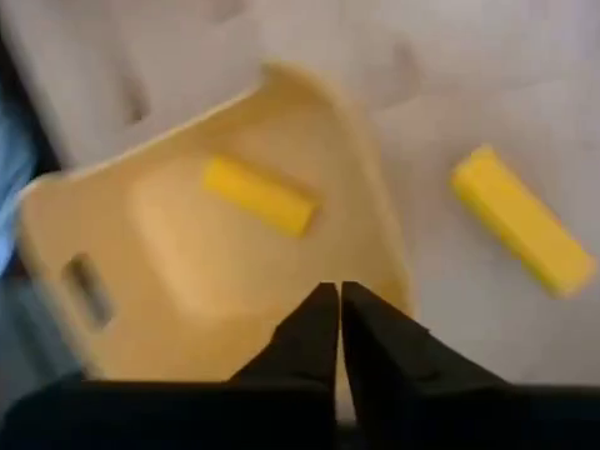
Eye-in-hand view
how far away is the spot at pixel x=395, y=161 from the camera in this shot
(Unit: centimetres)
roughly 22.5 centimetres
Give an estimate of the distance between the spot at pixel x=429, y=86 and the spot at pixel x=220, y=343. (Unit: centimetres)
roughly 20.5 centimetres
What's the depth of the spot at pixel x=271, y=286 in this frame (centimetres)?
roughly 27.7 centimetres
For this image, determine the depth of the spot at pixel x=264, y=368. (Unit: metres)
roughly 0.060 metres
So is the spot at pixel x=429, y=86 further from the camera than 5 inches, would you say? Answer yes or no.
yes
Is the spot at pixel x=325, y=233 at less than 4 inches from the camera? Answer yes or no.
no
